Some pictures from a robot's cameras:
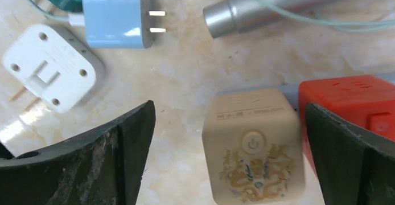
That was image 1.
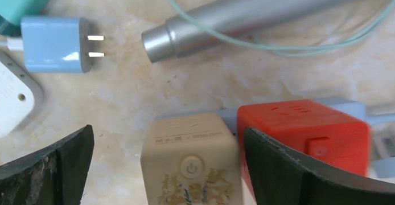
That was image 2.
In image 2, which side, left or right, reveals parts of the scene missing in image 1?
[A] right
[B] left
[A] right
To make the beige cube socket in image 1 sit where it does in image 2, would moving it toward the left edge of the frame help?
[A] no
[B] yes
[B] yes
